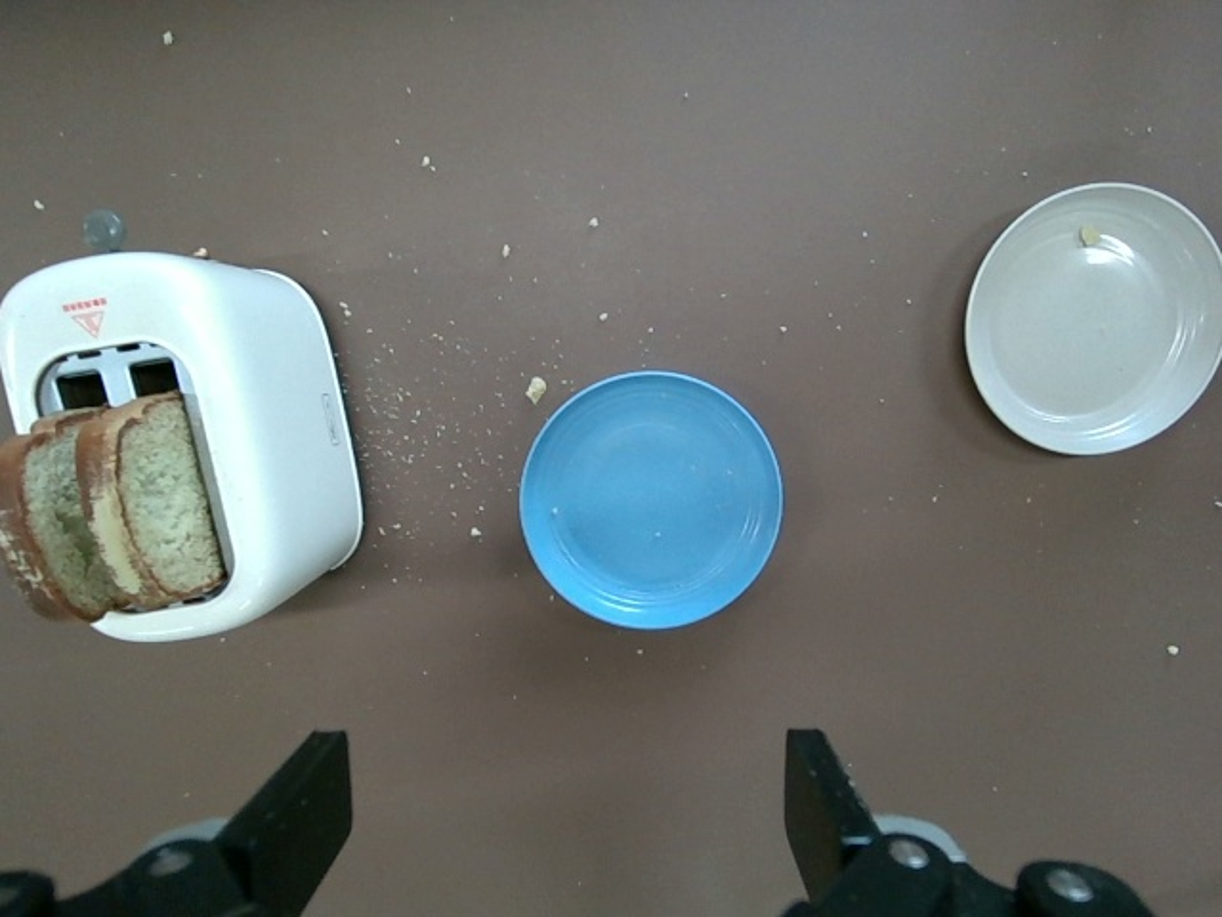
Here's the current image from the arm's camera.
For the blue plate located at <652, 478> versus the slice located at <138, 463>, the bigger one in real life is the blue plate.
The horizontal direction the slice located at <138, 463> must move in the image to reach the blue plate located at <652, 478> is right.
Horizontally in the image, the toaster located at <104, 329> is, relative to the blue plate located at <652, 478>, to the left.
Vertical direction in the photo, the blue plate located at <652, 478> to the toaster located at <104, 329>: up.
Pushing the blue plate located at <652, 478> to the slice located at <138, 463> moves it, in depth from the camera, closer
